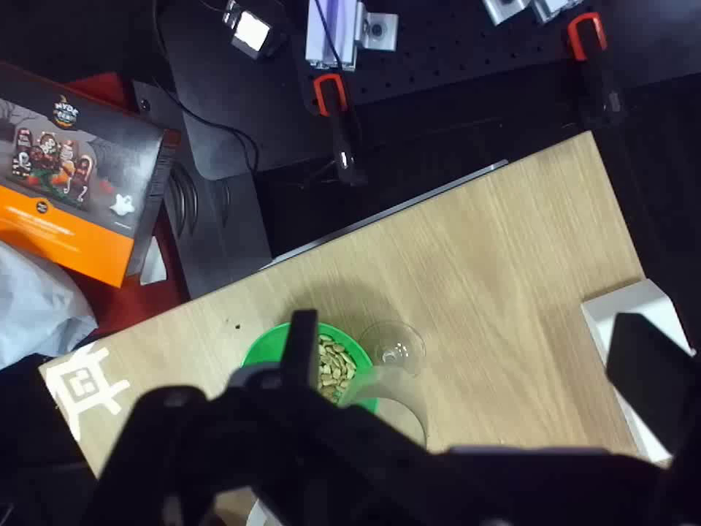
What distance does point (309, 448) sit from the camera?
0.093 m

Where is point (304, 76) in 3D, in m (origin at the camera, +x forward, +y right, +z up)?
(0.565, -0.048, 0.196)

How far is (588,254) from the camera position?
59.4 cm

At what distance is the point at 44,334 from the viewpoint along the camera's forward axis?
31.72 inches

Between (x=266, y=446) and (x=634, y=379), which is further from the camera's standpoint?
(x=634, y=379)

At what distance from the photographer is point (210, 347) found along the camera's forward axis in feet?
2.219

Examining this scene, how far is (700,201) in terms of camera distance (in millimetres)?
1256

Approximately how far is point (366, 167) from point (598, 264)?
28.8cm

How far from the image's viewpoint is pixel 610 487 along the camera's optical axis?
3.38 inches

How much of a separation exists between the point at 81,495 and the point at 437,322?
1.415 metres

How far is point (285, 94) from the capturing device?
58.4cm

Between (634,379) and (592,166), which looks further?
(592,166)

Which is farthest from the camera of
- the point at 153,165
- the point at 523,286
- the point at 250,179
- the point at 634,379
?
the point at 250,179

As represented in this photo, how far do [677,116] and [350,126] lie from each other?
1.042m

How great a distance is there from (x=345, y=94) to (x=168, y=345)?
0.379 meters

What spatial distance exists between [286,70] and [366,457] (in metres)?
0.554

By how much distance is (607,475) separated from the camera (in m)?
0.089

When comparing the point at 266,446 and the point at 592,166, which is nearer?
the point at 266,446

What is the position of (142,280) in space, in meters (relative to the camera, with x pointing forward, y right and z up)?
(0.886, -0.339, -0.029)

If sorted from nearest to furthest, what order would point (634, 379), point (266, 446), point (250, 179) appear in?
point (266, 446) → point (634, 379) → point (250, 179)

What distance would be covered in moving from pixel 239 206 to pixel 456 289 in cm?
73.2

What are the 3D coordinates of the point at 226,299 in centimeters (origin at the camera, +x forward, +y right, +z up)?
(66.4, -15.2, -4.5)

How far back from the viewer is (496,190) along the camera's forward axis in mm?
597
